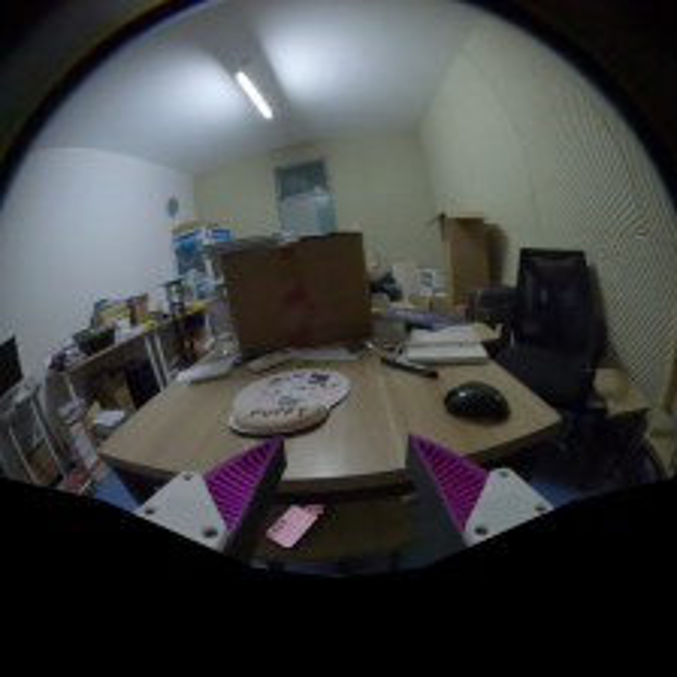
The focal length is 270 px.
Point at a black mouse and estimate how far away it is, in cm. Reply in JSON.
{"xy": [469, 400], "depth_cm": 33.4}
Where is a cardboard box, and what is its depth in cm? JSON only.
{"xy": [306, 291], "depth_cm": 74.7}
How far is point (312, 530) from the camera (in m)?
0.453
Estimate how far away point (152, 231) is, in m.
2.764
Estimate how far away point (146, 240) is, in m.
2.654
